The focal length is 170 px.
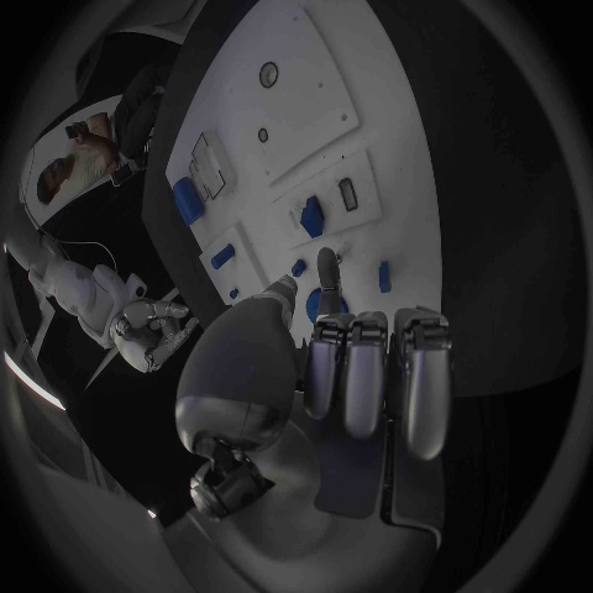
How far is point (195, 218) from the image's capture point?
23.5 cm

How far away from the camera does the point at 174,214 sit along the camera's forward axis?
32.9 centimetres

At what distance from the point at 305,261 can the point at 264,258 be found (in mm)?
64

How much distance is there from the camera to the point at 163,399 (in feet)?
2.59

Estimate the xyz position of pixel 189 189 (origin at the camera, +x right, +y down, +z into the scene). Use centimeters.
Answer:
(-17.5, -13.7, 21.2)

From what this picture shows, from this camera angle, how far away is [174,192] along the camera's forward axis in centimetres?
20.7

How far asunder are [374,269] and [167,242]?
555mm

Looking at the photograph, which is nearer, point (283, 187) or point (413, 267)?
point (413, 267)

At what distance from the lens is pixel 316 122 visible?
0.11 meters

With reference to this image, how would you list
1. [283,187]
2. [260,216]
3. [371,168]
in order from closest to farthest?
[371,168] → [283,187] → [260,216]

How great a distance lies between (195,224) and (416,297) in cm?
36.3

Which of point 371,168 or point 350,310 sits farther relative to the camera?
point 350,310

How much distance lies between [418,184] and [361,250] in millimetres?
76

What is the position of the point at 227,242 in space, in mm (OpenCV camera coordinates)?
(-108, -65, 236)

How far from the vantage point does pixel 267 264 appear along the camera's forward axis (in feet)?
0.78

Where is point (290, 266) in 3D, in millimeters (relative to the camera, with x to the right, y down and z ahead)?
(-11, -32, 218)

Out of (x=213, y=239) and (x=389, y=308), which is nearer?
(x=389, y=308)

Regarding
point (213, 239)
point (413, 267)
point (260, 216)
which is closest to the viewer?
point (413, 267)

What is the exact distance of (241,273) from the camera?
10.04 inches

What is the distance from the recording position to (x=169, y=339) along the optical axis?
0.772ft

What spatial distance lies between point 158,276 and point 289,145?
121.5 centimetres

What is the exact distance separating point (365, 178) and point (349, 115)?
45mm

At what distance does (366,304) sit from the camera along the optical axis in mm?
192
